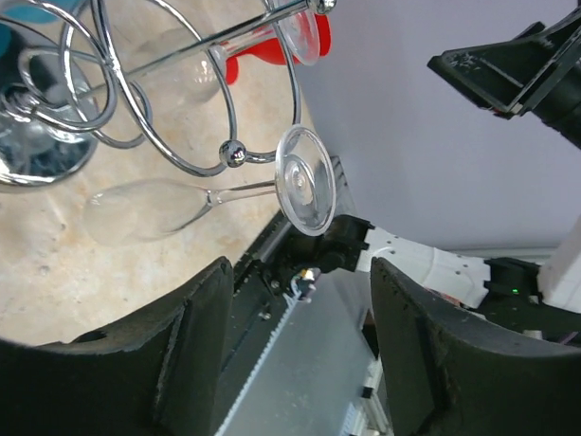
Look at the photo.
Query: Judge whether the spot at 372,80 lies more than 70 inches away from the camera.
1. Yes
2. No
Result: 2
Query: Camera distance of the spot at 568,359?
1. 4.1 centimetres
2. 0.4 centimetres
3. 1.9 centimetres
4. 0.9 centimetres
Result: 1
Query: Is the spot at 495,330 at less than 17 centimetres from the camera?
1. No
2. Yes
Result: 2
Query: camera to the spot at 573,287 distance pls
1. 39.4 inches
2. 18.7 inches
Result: 2
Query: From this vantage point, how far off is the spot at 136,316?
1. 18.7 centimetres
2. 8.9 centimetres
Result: 2
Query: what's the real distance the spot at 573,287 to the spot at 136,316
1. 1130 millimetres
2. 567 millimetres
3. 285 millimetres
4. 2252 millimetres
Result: 2
